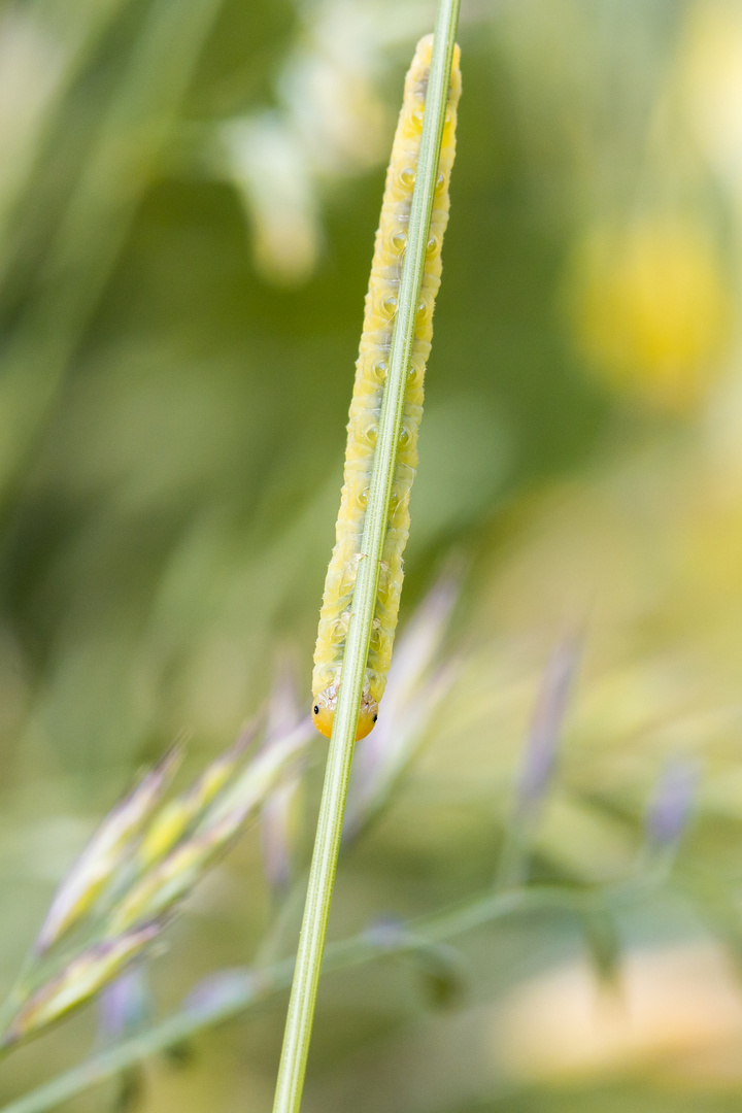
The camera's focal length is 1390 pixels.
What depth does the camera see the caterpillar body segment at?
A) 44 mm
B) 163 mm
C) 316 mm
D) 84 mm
A)
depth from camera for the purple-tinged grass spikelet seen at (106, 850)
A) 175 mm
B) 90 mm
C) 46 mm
C)
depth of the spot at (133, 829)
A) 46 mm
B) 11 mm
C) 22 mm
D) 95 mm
A)
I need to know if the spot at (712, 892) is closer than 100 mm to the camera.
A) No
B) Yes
B)
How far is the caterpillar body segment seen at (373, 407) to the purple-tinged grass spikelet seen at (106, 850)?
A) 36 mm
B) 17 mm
B)
